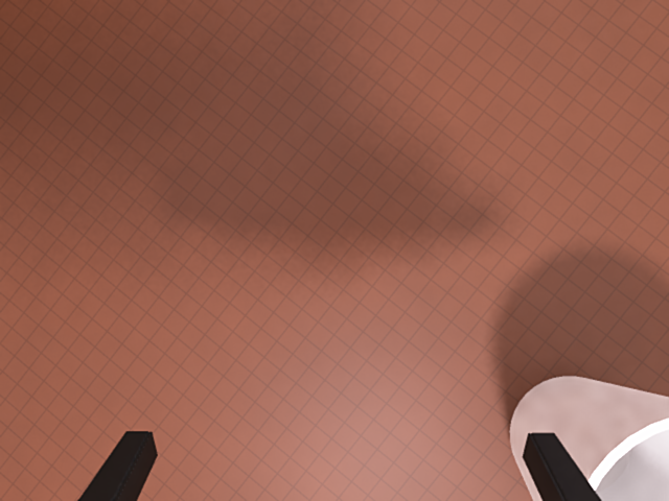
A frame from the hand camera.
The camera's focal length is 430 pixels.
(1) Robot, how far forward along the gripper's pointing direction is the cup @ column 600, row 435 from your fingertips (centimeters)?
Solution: The cup @ column 600, row 435 is 2.2 cm ahead.
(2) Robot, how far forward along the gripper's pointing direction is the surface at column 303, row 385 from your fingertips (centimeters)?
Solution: The surface at column 303, row 385 is 9.7 cm ahead.
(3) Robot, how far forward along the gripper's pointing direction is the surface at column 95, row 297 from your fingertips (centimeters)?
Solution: The surface at column 95, row 297 is 12.2 cm ahead.
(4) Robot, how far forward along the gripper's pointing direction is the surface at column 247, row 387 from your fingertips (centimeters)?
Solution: The surface at column 247, row 387 is 9.7 cm ahead.
